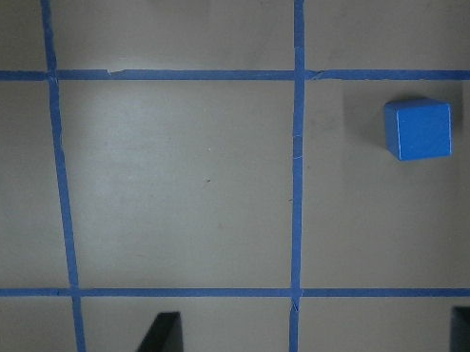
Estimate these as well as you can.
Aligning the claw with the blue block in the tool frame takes 112 millimetres to the right and 63 millimetres up.
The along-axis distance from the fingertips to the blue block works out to 254 millimetres.
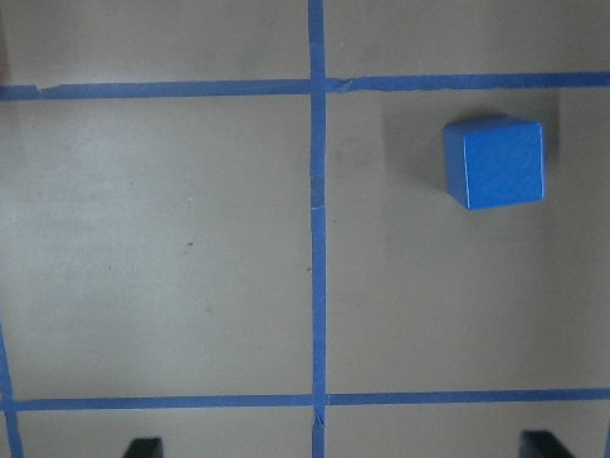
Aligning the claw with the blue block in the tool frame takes 112 millimetres to the right and 85 millimetres up.
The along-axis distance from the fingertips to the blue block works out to 213 millimetres.
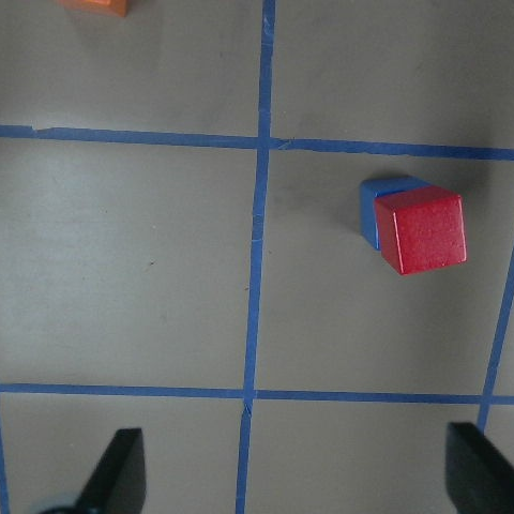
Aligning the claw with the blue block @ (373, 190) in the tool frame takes 82 millimetres to the right and 84 millimetres up.
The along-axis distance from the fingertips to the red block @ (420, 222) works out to 194 millimetres.
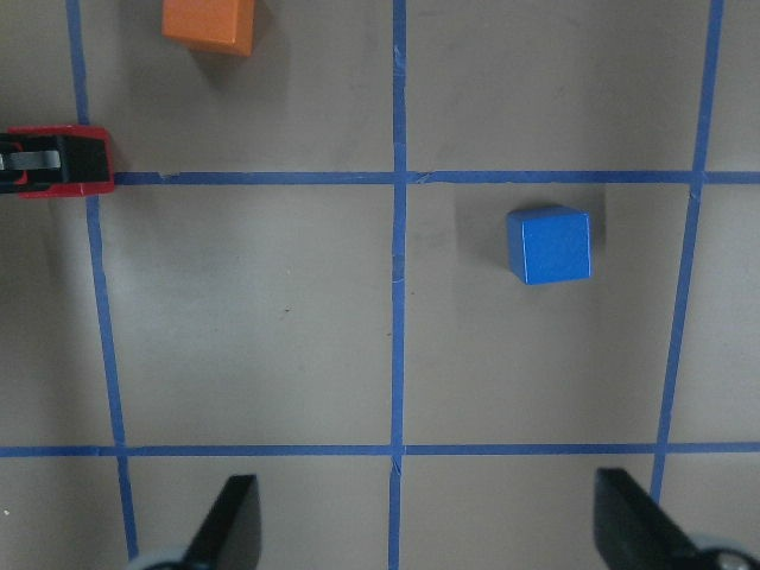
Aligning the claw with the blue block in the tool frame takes 110 millimetres to the right and 65 millimetres up.
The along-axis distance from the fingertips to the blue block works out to 252 millimetres.
